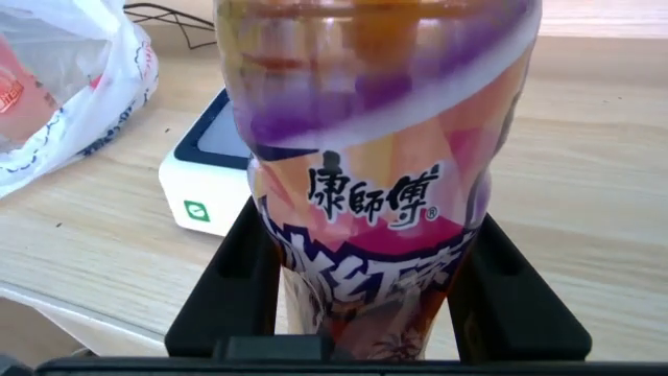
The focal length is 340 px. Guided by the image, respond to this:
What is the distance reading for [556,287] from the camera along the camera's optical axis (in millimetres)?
202

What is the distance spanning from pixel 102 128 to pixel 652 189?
1.549ft

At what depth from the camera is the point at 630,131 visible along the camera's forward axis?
29.2 cm

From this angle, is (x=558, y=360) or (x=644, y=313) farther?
(x=644, y=313)

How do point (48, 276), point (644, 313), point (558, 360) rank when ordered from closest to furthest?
point (558, 360) < point (644, 313) < point (48, 276)

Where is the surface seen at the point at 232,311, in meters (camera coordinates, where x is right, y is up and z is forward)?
(-0.021, -0.026, 0.072)

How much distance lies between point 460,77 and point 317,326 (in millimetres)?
70

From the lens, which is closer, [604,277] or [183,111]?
[604,277]

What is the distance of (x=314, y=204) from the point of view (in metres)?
0.069

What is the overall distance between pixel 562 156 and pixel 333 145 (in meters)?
0.287

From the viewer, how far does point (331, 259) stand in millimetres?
76

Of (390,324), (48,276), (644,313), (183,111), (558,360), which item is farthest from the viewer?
(183,111)

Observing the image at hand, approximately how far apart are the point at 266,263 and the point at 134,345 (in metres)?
0.184

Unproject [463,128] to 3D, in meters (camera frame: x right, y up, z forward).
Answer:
(0.024, 0.010, 0.062)

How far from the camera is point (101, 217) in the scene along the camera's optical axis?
0.277 m

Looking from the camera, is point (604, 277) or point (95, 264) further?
point (95, 264)

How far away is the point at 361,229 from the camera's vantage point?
70mm

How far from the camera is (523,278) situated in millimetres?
79

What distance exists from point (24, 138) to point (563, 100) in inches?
22.20

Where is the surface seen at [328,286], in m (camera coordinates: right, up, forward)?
(-0.001, -0.024, 0.081)

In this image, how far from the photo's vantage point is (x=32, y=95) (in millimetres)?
355

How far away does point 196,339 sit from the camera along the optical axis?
6.6cm

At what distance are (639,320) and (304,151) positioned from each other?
225 mm
